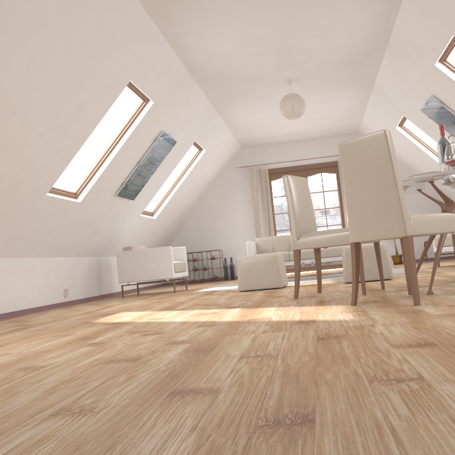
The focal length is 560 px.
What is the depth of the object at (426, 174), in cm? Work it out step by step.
Opposite edges: (408, 177), (441, 173)
Actual size ≈ 22.5 cm
Size in the image = sqrt((441 - 408)^2 + (177 - 173)^2) = 33 px
Distance from the camera = focal length * actual size / size in the image = 560 * 22.5 / 33 = 381.8 cm
